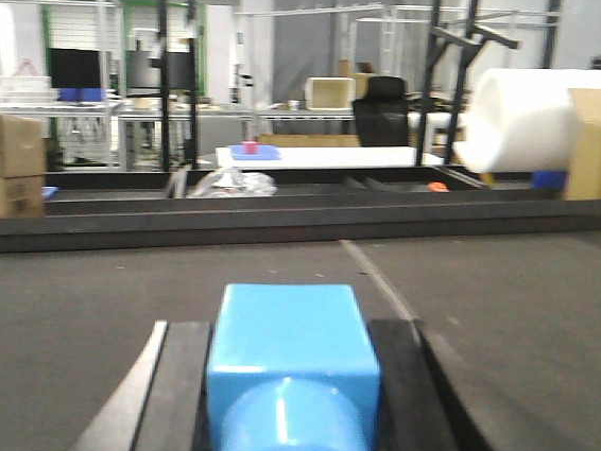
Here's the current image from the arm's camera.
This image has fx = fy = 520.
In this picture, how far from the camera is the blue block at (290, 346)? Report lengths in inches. ~3.7 in
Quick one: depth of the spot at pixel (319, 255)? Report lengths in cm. ~111.1 cm
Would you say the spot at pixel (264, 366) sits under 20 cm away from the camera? Yes
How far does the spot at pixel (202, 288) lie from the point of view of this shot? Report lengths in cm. ~93.5 cm
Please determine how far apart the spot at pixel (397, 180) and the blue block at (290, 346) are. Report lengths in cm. ~206.2 cm
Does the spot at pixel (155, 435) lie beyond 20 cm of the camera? No
